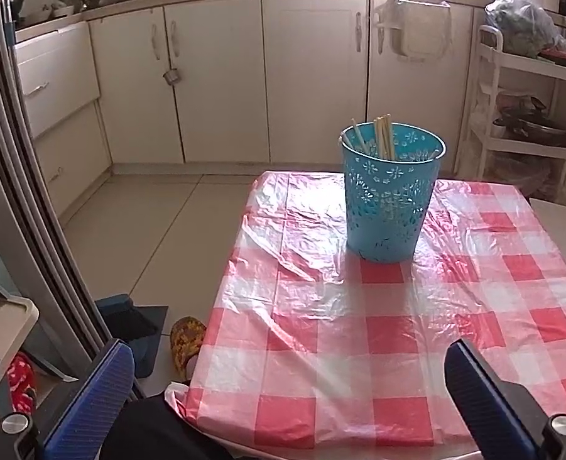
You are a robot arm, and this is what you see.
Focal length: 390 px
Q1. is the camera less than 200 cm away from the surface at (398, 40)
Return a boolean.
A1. True

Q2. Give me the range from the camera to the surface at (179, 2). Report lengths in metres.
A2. 1.210 m.

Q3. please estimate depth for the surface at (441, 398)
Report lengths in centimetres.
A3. 33.7 cm.

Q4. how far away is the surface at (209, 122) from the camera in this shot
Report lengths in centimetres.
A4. 148.7 cm.

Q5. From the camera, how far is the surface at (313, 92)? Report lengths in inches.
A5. 53.4 in.

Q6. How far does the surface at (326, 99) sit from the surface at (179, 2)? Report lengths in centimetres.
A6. 66.6 cm.

